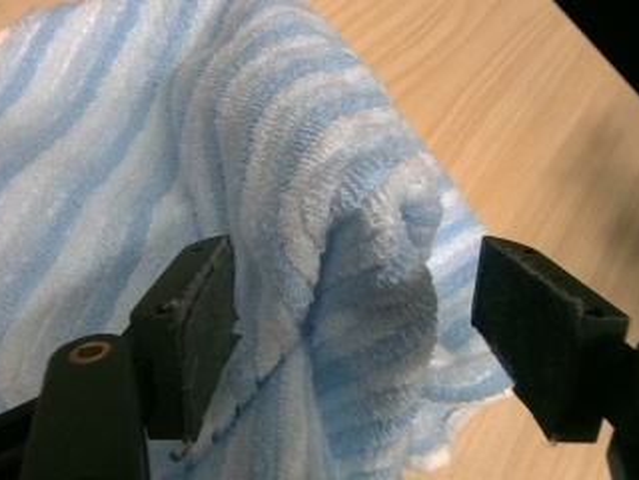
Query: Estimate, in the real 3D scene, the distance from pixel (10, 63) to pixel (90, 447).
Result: About 144 mm.
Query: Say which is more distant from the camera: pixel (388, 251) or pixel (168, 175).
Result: Pixel (168, 175).
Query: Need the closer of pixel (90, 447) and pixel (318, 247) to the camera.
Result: Pixel (90, 447).
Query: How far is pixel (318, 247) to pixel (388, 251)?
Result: About 20 mm.
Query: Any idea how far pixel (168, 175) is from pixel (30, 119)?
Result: About 45 mm.
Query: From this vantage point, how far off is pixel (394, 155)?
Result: About 95 mm.
